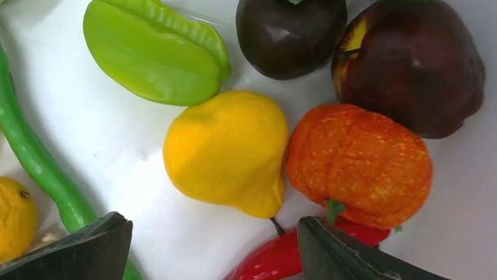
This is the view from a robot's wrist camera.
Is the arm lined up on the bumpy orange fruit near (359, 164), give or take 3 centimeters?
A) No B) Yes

A)

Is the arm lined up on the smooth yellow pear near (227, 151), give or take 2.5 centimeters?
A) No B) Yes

B)

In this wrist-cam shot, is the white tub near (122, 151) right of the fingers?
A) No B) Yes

A)

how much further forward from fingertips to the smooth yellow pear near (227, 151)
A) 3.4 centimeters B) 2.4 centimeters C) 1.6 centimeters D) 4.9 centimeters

D)

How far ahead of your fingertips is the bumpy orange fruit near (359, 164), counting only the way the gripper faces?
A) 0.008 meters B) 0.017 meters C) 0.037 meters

C)

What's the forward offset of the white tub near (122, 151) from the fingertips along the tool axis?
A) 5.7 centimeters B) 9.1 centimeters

B)

